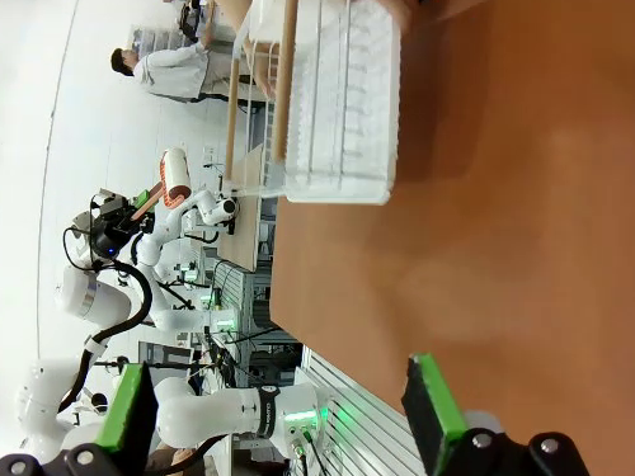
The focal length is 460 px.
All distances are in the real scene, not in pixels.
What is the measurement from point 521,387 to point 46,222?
12.571 ft

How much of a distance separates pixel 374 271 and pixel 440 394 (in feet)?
2.099

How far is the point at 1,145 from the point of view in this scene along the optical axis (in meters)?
3.185

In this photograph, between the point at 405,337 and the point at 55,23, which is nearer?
the point at 405,337

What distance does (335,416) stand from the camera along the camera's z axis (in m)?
0.954

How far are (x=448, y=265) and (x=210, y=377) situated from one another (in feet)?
7.252

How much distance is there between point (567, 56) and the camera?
0.379m

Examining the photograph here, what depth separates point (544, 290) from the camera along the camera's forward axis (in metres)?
0.404

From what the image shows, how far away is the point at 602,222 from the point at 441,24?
39.0 cm

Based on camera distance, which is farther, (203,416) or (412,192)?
(203,416)

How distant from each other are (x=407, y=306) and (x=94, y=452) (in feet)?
1.922

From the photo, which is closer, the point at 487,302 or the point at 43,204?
the point at 487,302

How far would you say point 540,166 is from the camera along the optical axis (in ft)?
1.377

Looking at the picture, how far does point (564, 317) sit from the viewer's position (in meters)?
0.375

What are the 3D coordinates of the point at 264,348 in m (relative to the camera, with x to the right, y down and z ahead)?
(-0.237, 0.502, 2.041)

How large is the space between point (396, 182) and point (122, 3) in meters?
4.071

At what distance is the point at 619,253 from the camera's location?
12.76 inches

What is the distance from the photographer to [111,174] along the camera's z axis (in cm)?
358.0

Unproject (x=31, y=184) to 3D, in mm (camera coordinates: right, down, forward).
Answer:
(-2371, -467, 3295)

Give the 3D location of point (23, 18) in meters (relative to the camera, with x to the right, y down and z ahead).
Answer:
(-2.626, -2.043, 3.235)

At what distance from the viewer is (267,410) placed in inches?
40.33

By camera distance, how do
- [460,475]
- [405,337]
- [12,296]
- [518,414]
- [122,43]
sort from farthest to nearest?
[122,43]
[12,296]
[405,337]
[518,414]
[460,475]

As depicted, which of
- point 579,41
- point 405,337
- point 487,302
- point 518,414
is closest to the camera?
point 579,41
